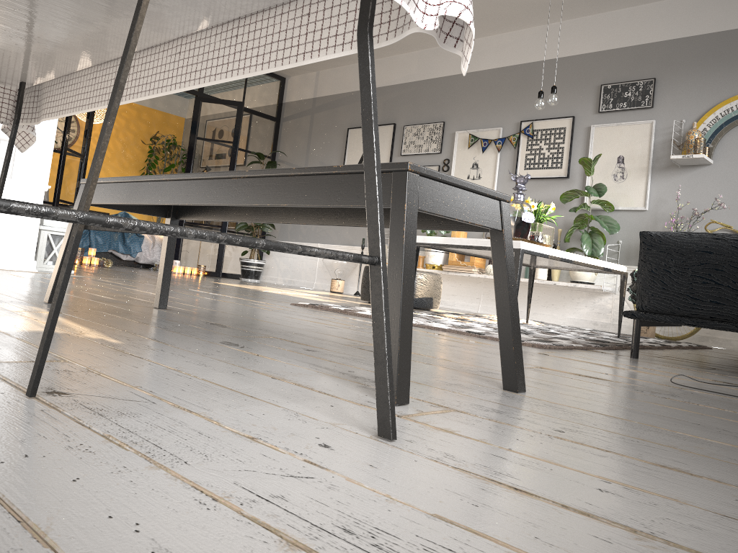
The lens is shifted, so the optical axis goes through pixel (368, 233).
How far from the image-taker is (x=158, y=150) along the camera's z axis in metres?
10.4

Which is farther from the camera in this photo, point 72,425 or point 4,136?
point 4,136

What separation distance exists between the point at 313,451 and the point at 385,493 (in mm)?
152

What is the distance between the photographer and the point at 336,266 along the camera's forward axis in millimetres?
7527

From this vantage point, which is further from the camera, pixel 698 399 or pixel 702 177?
pixel 702 177

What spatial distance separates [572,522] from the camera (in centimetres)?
65

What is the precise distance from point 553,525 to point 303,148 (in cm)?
844

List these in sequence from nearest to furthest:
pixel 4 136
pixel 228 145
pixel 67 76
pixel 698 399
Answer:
pixel 698 399 < pixel 67 76 < pixel 4 136 < pixel 228 145

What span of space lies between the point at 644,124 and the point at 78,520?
19.5 feet

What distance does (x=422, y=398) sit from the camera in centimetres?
124

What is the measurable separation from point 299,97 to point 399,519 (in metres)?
8.83

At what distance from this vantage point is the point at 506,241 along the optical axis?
1.49m

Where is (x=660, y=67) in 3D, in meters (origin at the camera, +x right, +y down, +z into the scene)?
(2.59, -1.47, 5.66)

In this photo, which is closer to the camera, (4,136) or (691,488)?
(691,488)

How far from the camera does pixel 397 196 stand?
4.09 ft

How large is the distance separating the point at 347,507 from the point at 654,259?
256cm

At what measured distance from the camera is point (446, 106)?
23.8 feet

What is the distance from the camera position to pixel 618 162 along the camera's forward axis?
5781 mm

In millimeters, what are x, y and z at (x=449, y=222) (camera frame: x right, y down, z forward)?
(205, -26, 1624)

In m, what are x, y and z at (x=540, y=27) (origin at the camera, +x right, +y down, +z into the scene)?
(1.76, -2.11, 6.55)

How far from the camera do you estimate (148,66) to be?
1.65 meters

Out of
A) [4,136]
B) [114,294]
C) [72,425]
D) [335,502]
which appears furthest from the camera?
[4,136]

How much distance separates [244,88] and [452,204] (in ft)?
26.2
